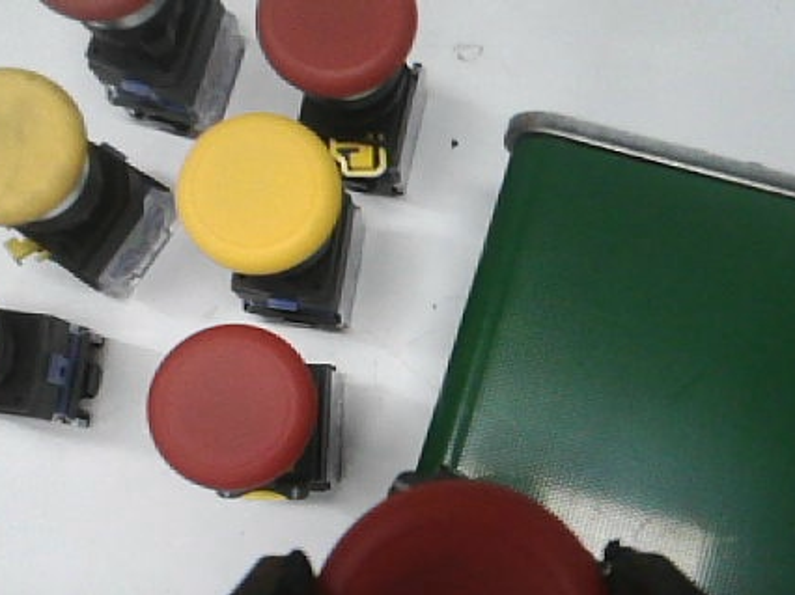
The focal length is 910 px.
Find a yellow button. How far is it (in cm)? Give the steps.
Position in the image: (2, 140)
Edge pixels: (5, 69), (5, 224)
Size in the image = 224 - 69 = 155 px
Real size ≈ 3.7 cm
Depth = focal length * real size / size in the image = 910 * 3.7 / 155 = 21.7 cm
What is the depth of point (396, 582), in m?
0.113
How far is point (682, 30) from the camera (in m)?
0.292
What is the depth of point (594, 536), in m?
0.207
